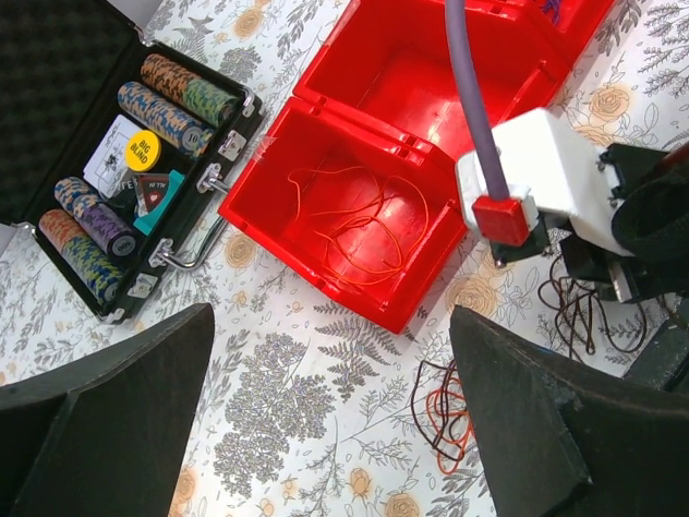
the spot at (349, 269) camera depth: 0.389 metres.
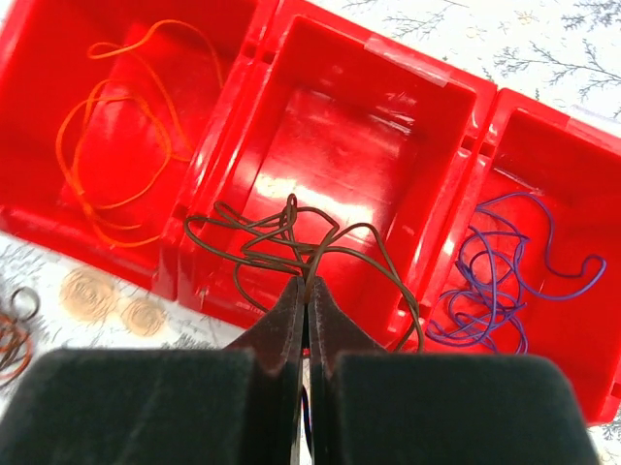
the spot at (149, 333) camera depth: 0.264 metres.
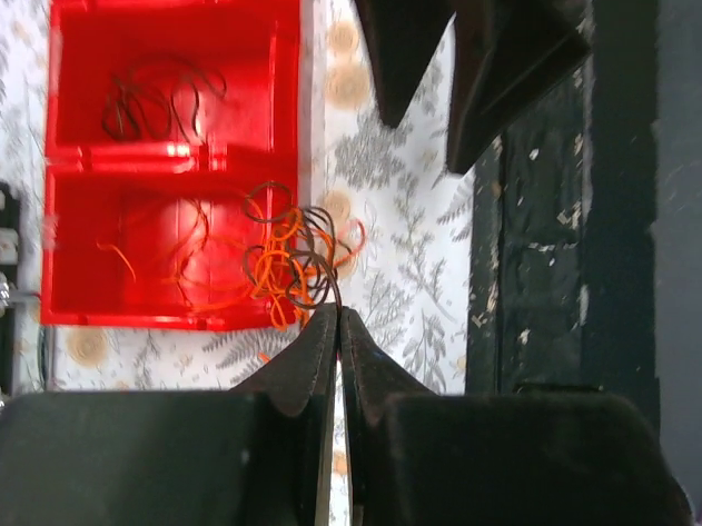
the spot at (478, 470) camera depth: 0.031 metres.
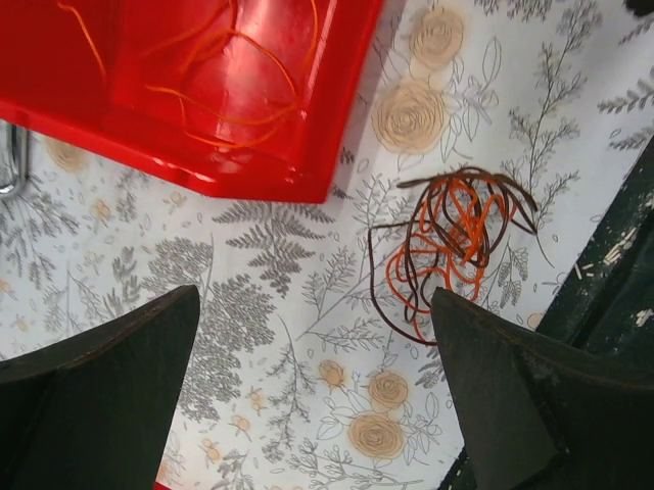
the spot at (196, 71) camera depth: 0.239 metres.
